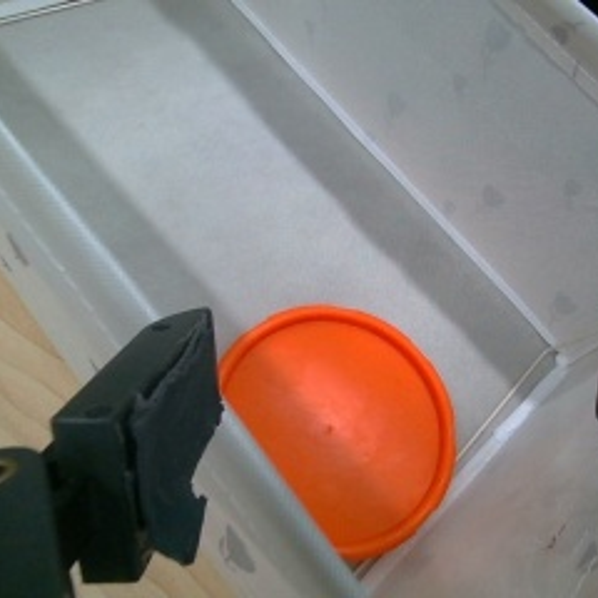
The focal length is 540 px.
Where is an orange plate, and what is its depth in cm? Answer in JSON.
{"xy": [335, 392], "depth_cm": 33.4}
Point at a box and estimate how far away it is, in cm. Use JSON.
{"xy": [434, 165], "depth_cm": 40.8}
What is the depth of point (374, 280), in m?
0.386
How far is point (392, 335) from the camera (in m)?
0.354
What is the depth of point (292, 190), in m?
0.398
